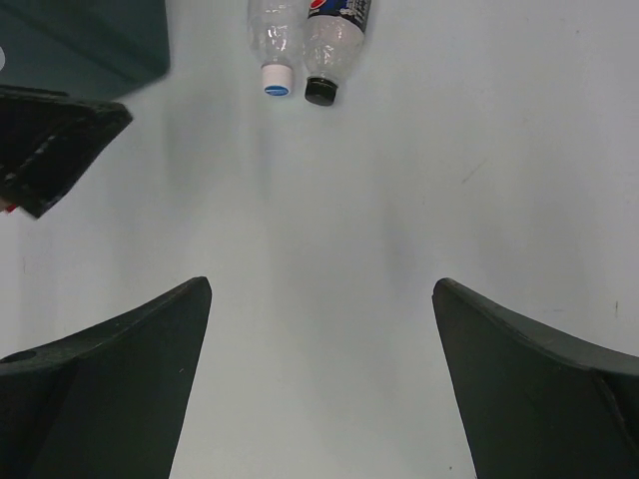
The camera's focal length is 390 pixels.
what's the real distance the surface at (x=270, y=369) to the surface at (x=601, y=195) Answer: 34.1 cm
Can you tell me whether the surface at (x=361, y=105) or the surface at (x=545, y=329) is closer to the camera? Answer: The surface at (x=545, y=329)
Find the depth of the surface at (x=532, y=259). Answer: 32.7 cm
